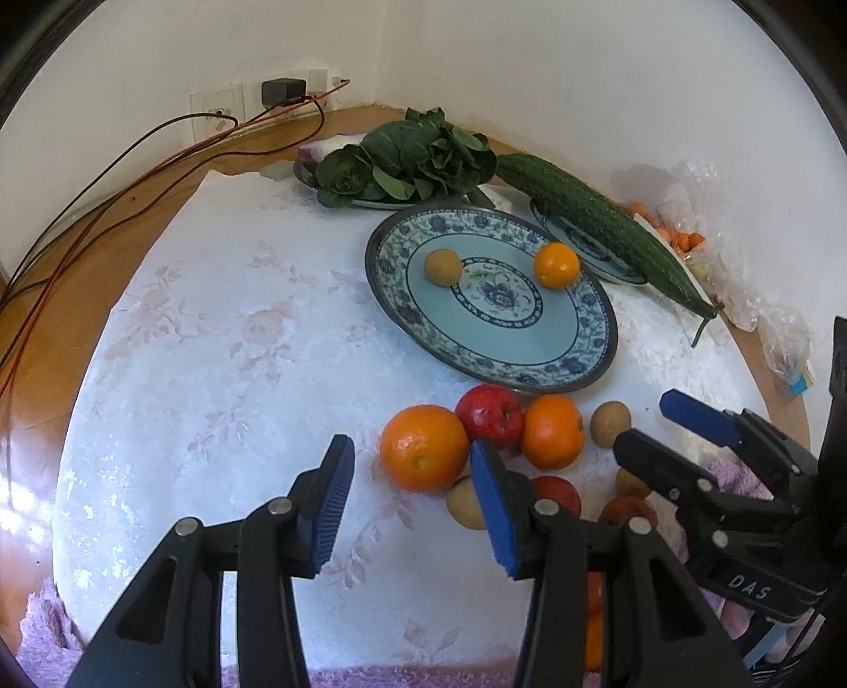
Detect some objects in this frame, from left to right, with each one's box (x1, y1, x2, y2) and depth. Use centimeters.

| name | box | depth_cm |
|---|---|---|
| green leafy vegetable | [314, 108, 497, 207] | 22.3 |
| blue patterned plate | [365, 204, 617, 394] | 18.9 |
| orange fruit | [380, 405, 470, 492] | 11.3 |
| brown potato | [424, 248, 463, 287] | 18.8 |
| brown potato | [445, 476, 486, 530] | 11.5 |
| red apple | [455, 384, 524, 449] | 12.9 |
| green cucumber | [497, 153, 723, 347] | 25.8 |
| orange fruit | [521, 395, 585, 470] | 12.7 |
| blue patterned plate | [530, 200, 647, 286] | 26.7 |
| red apple | [531, 475, 582, 517] | 11.2 |
| orange fruit | [534, 242, 580, 289] | 20.2 |
| brown potato | [589, 401, 632, 449] | 14.4 |

